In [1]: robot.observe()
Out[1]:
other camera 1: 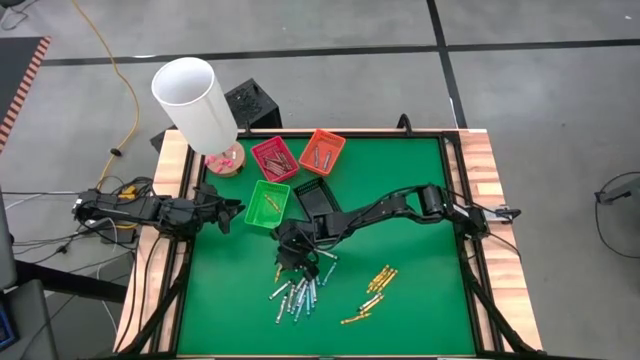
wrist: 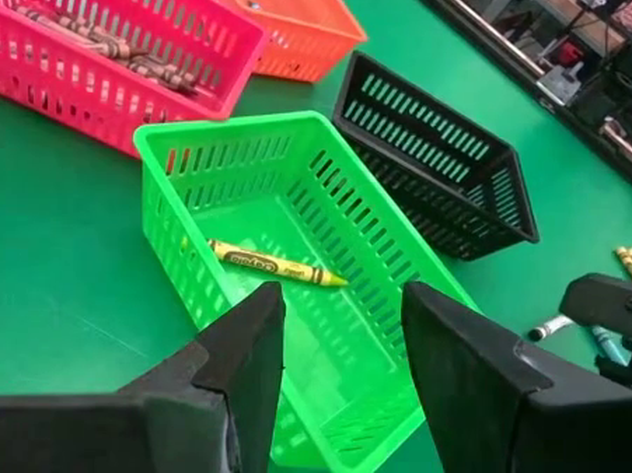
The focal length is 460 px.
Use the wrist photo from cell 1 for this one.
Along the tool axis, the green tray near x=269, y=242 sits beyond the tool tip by 14.8 centimeters.
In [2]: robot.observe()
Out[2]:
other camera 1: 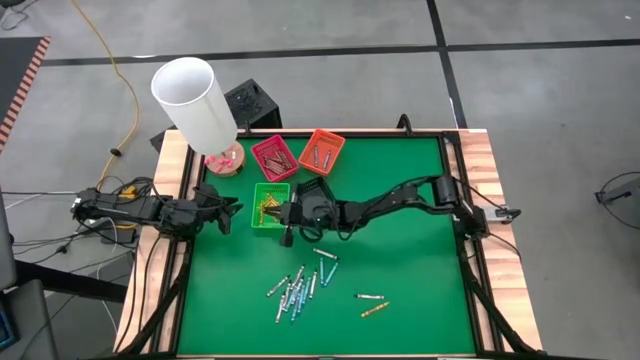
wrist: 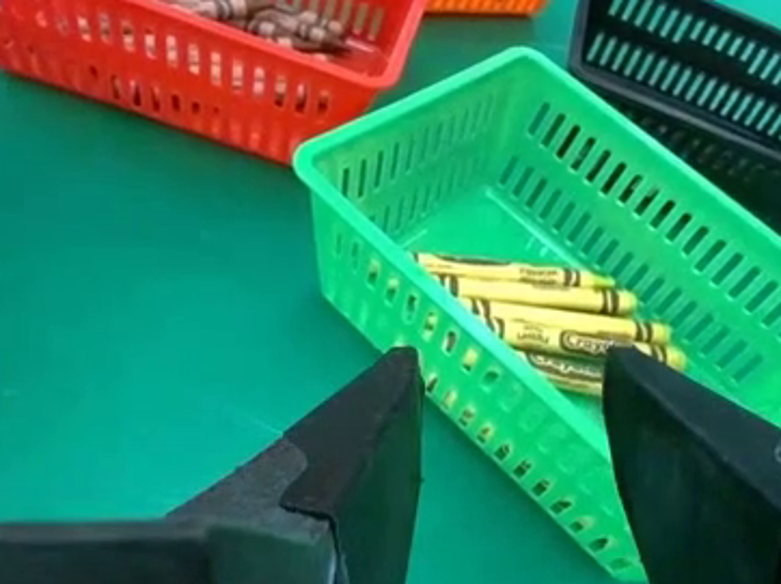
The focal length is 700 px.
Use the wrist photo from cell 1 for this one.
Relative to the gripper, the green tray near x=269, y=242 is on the left.
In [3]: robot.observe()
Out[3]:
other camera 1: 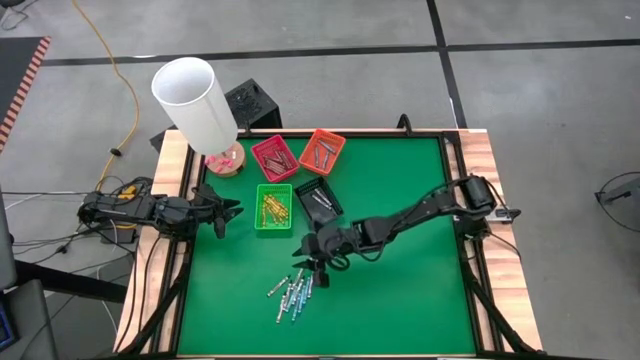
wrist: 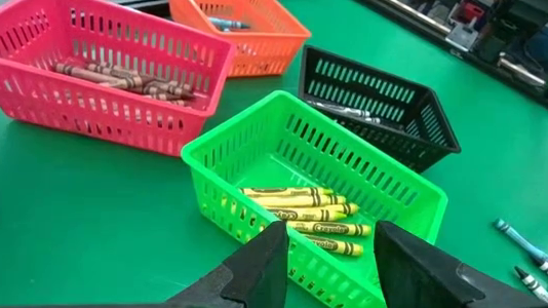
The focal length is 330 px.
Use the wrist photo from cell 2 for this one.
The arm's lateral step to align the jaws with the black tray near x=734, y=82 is 13.8 centimeters right.
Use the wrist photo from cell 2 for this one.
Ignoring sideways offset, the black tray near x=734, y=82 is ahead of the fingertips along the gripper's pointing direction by 27.5 centimeters.
